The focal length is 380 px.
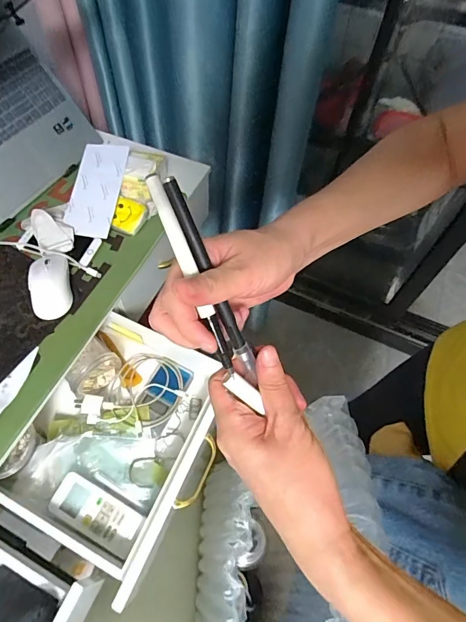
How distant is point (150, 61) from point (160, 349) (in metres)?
0.609

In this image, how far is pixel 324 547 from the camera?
8.57 inches

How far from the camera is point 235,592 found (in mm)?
394

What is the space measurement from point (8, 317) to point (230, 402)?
47.9 centimetres

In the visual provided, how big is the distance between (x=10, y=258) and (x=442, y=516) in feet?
2.273

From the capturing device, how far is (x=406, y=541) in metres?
0.407

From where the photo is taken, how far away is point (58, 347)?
0.573m

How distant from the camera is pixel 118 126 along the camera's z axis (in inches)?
36.19

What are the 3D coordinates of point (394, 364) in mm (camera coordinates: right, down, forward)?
(574, 182, 1431)

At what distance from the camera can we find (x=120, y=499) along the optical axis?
550mm

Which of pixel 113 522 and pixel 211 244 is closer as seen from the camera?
pixel 211 244

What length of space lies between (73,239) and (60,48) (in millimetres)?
496

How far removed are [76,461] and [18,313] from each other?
9.44 inches

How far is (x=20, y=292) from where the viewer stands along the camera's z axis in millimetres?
602

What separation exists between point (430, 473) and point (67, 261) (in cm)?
57.4

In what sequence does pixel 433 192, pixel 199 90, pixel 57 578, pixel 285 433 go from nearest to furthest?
pixel 285 433, pixel 433 192, pixel 57 578, pixel 199 90

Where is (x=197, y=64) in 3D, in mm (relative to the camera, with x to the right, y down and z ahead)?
(-77, -524, 772)

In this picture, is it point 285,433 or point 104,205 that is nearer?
point 285,433

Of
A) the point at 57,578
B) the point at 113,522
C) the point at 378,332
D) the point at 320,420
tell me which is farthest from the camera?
the point at 378,332

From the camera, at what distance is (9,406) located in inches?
20.54

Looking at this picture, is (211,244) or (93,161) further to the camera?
(93,161)

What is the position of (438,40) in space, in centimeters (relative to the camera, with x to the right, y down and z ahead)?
(83.2, -110.5, 153.1)

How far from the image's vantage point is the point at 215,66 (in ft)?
2.595
